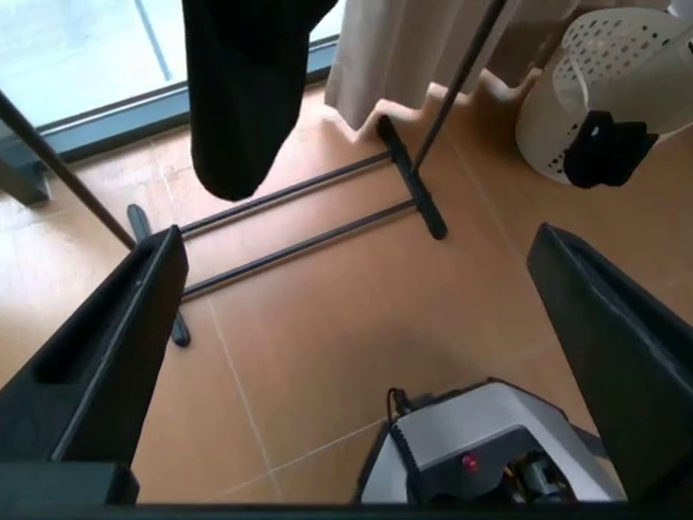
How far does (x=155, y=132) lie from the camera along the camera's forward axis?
1.287 meters

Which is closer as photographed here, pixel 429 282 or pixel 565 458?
pixel 565 458

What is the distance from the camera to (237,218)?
4.156 feet

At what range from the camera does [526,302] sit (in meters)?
1.303

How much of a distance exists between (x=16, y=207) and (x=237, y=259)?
593 mm

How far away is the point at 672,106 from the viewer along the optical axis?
1288 mm

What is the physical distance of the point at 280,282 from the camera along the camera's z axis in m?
1.233

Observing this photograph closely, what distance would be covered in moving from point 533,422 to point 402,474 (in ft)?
0.953

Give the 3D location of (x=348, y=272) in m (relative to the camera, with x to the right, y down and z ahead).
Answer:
(0.004, 0.032, 1.266)

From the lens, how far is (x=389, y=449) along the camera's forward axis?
0.872 metres

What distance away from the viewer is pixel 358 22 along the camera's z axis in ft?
3.443

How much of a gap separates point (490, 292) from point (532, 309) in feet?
0.396

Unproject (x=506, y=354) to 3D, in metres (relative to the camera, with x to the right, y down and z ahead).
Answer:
(0.414, 0.246, 1.254)

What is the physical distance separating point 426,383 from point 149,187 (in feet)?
2.924

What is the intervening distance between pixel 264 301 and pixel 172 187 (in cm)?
40.2

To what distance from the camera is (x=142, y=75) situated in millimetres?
1220

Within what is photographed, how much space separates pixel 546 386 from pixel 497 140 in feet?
2.352

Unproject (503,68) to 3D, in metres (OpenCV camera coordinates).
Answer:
(0.464, -0.569, 1.425)

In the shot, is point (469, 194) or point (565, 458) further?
point (469, 194)

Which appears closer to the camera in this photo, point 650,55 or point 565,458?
point 565,458

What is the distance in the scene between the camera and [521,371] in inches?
49.00
